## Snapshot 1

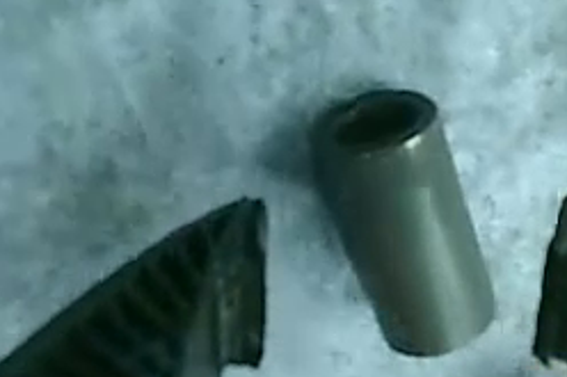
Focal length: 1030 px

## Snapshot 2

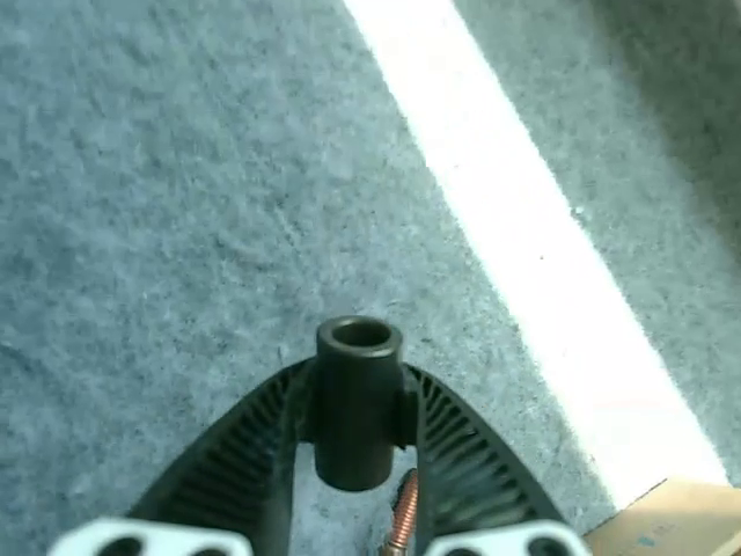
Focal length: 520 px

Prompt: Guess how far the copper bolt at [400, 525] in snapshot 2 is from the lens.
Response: Around 19.8 centimeters.

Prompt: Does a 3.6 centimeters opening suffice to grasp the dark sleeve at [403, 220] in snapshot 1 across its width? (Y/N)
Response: Y

